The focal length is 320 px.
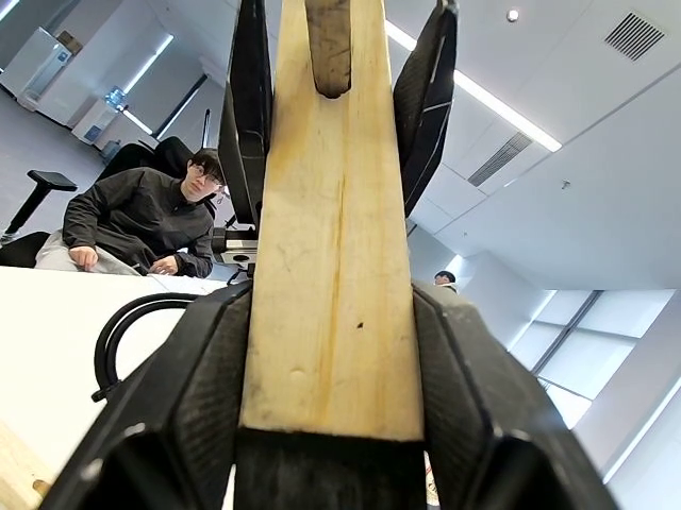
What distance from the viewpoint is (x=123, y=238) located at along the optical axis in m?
1.30

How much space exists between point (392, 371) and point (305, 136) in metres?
0.07

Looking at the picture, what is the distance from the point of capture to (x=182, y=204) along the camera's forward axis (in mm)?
1489

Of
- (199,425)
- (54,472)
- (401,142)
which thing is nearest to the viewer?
(199,425)

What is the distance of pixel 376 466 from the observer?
67 millimetres

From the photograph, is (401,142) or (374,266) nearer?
(374,266)

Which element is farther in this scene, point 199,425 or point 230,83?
point 230,83

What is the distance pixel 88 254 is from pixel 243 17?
4.326ft

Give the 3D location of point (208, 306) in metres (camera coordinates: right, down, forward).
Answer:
(-0.029, 0.008, 0.071)

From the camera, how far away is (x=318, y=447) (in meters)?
0.07

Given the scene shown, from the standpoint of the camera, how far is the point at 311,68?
0.11 meters

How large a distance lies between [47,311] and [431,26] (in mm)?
631

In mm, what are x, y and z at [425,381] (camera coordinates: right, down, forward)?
(19, 24, 70)

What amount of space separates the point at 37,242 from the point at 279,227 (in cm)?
159.7

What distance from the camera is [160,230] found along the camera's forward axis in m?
1.39

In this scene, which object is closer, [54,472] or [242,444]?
[242,444]

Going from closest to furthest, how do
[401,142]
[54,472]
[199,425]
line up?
[199,425] → [401,142] → [54,472]

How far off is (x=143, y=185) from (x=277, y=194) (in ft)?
5.02

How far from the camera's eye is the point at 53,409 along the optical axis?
367 mm

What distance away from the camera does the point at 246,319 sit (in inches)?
3.09

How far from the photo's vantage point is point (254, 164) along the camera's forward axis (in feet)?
0.35

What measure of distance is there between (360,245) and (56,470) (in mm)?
414

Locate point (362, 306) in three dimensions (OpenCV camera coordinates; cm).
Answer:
(0.6, 0.9, 7.9)
